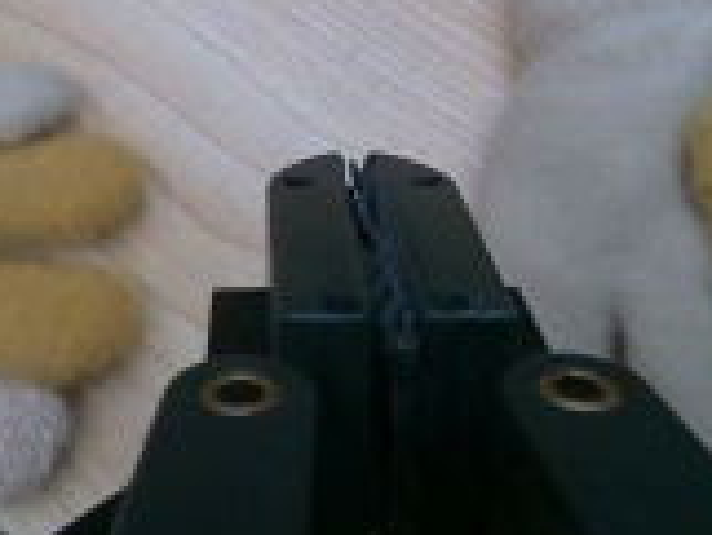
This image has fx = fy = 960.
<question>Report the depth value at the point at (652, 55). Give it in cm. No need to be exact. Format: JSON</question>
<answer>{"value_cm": 16}</answer>
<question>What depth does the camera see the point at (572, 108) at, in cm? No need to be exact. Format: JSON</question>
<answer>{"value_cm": 17}</answer>
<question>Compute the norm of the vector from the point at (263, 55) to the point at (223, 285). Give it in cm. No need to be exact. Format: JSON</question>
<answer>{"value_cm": 5}</answer>
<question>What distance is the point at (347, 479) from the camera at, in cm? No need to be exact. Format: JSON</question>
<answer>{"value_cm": 8}</answer>
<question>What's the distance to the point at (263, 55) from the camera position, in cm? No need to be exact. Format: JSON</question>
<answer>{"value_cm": 18}</answer>
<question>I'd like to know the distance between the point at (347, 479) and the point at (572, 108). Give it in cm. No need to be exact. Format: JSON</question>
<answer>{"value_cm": 10}</answer>
